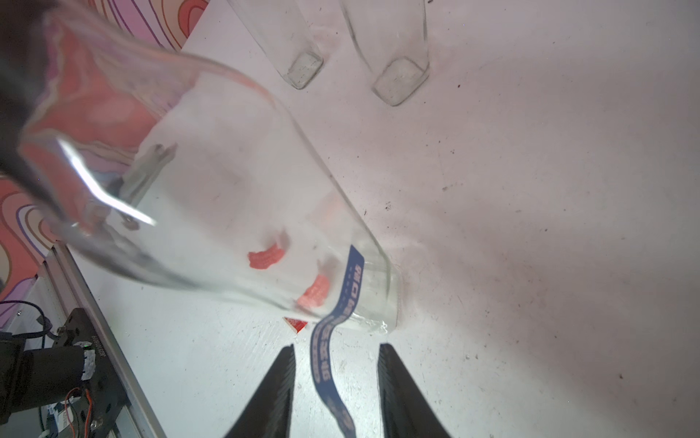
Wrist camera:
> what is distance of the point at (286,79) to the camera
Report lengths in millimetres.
Somewhere near 355 mm.
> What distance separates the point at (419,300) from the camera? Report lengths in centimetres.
Maybe 20.8 cm.
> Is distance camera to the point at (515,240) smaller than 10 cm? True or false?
false
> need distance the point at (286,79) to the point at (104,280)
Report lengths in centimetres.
42.3 cm or so.
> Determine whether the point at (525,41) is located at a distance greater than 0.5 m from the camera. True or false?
false
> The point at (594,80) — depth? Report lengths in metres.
0.203 m or so.
